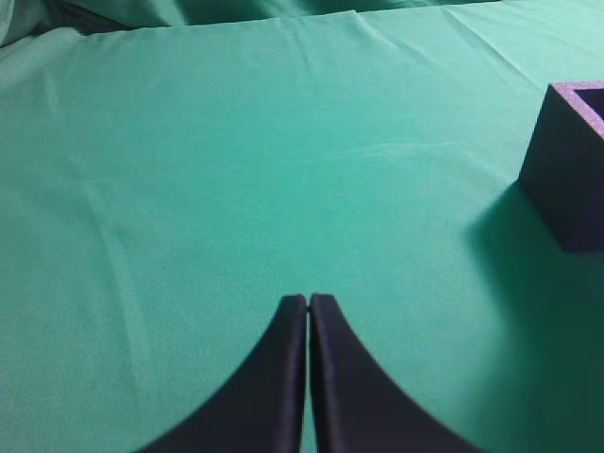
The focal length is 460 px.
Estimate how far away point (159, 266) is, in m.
0.31
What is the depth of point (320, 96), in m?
0.47
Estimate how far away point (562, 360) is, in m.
0.24
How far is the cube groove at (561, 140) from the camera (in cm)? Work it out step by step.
Real size ≈ 10.5 cm
Edge pixels: (561, 83), (561, 246)
Size in the image = 246 − 83 = 163 px
Distance = focal length × real size / size in the image = 460 × 10.5 / 163 = 29.6 cm
